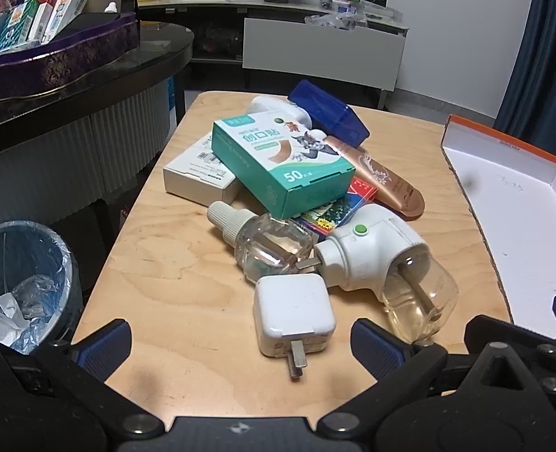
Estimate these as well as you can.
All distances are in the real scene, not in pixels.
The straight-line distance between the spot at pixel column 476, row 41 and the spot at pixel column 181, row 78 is 62.9in.
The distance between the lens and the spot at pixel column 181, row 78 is 29.1in.
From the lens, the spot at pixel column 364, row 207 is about 9.1in away.
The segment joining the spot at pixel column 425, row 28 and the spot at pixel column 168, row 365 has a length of 73.8in.
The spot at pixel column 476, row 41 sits 55.1in from the camera.
